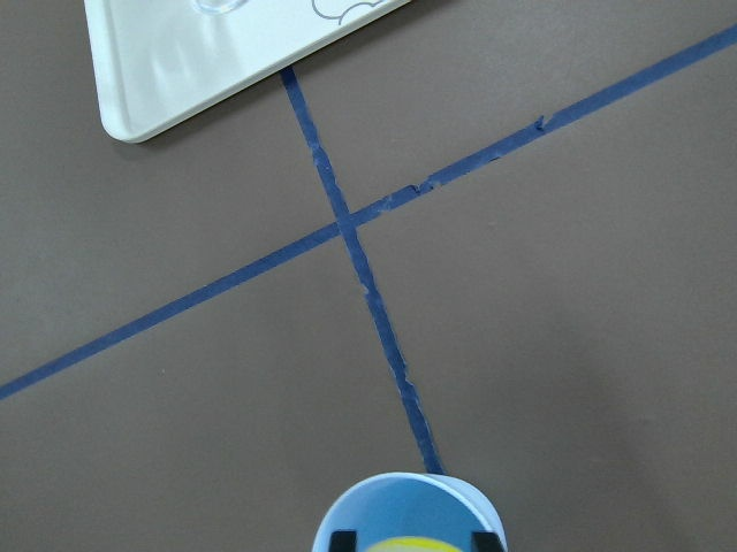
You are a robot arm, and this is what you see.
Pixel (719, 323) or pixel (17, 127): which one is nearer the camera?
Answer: Pixel (719, 323)
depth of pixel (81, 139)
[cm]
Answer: Approx. 43.2 cm
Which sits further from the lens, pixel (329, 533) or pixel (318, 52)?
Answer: Pixel (318, 52)
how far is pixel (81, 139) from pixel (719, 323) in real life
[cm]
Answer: Approx. 46.0 cm
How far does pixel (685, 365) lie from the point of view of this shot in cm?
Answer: Approx. 25.9 cm
